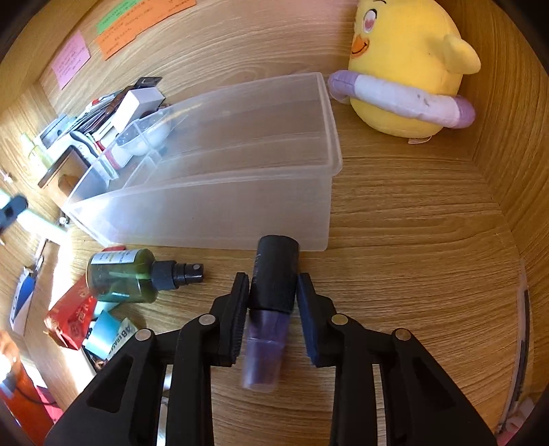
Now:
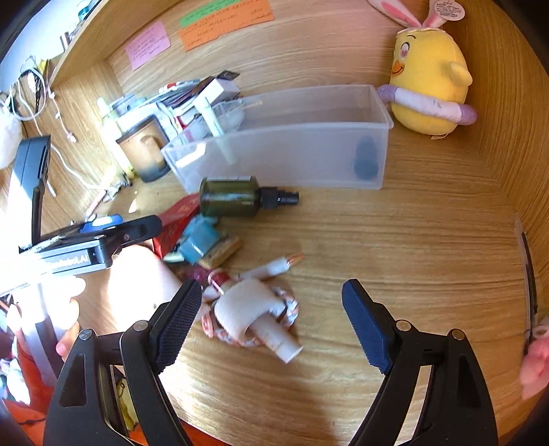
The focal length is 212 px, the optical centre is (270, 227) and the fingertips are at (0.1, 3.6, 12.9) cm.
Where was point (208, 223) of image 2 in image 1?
[107, 311]
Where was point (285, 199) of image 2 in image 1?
[184, 276]
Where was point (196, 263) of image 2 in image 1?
[106, 359]
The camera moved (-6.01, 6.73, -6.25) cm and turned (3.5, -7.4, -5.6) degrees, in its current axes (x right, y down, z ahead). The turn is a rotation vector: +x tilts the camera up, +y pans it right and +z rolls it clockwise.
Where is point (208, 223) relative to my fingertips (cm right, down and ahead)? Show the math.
In image 1: (107, 311)
Lens distortion: too large to triangulate
Depth ≈ 18.7 cm
Right of the camera ≈ -5.7 cm
Down from the camera ≈ -0.4 cm
Offset = (right, down, depth) - fingertips = (-5.7, -0.4, 18.7) - (0.1, 3.6, 12.9) = (-5.8, -4.0, 5.8) cm
Between the fingers? no
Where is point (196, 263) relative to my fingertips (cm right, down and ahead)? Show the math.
In image 1: (106, 359)
Lens distortion: too large to triangulate
Depth ≈ 18.4 cm
Right of the camera ≈ -6.8 cm
Down from the camera ≈ 3.3 cm
Offset = (right, down, depth) - fingertips = (-6.8, 3.3, 18.4) - (0.1, 3.6, 12.9) = (-6.9, -0.3, 5.5) cm
Between the fingers? no
